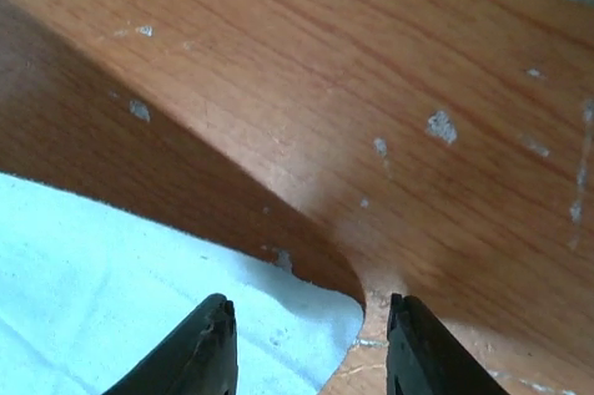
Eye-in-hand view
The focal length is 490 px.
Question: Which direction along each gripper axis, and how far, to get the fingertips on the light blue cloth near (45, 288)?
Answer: 7.7 cm to the left, 2.6 cm down, 3.3 cm forward.

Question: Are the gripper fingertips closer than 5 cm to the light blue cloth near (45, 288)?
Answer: No.

